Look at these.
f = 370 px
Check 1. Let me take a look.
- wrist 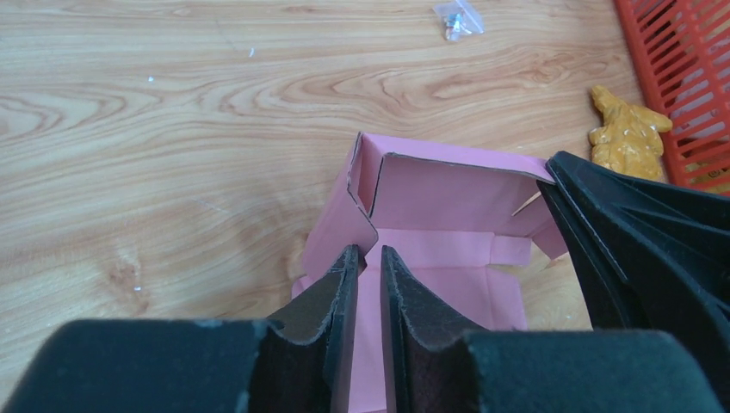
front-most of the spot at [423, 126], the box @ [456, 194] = The box @ [456, 194]
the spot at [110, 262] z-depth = 0.177 m
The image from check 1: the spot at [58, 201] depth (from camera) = 0.176 m
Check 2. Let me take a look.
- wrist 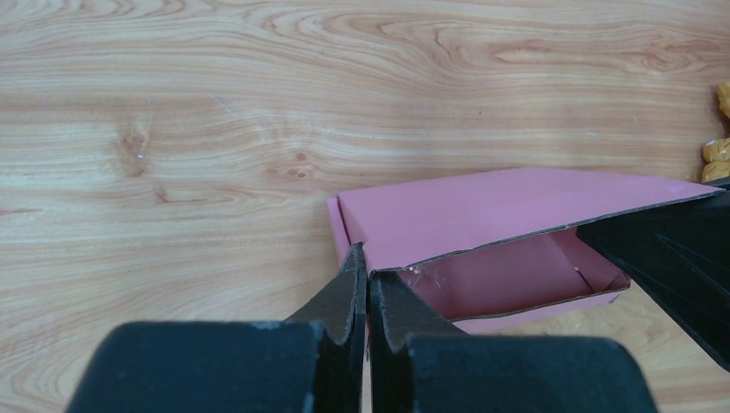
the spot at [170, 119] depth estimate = 0.212 m
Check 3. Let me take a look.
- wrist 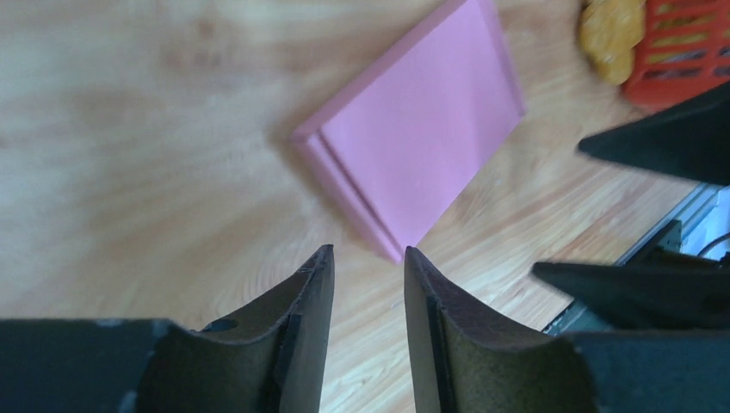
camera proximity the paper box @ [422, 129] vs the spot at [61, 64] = The spot at [61, 64]
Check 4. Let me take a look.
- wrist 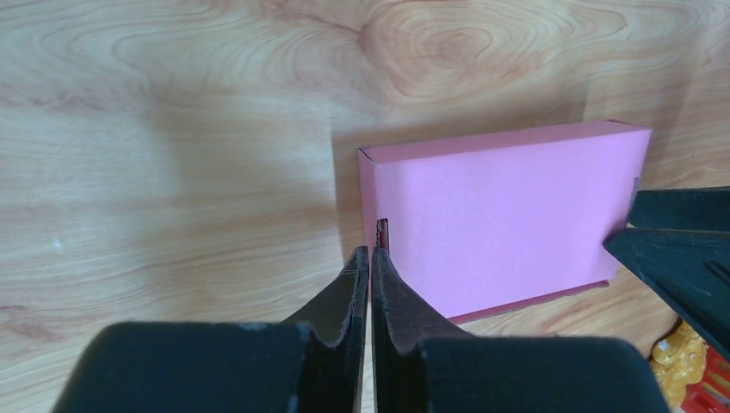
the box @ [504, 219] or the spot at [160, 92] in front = The spot at [160, 92]
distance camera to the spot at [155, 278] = 0.140 m
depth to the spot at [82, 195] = 0.121 m
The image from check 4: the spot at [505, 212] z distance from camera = 0.156 m
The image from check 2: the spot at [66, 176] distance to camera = 0.194 m
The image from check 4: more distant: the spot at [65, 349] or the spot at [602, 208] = The spot at [602, 208]
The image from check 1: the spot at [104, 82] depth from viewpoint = 0.202 m
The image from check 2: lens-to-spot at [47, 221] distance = 0.187 m
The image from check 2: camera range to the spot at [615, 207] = 0.126 m
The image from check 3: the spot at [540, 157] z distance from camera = 0.294 m
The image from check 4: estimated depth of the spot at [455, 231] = 0.152 m
